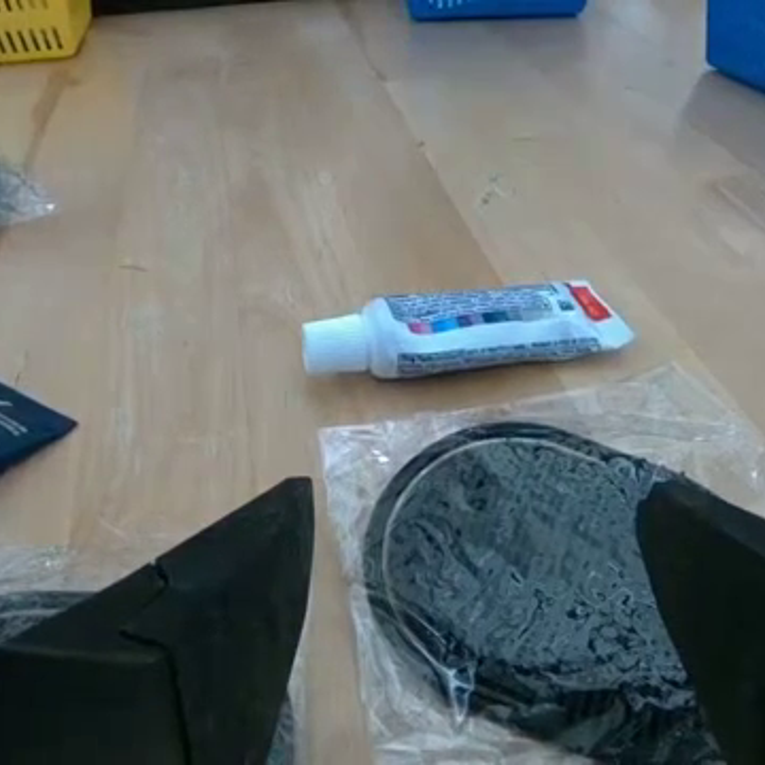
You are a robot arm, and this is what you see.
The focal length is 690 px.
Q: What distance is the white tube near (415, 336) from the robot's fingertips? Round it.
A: 4 inches
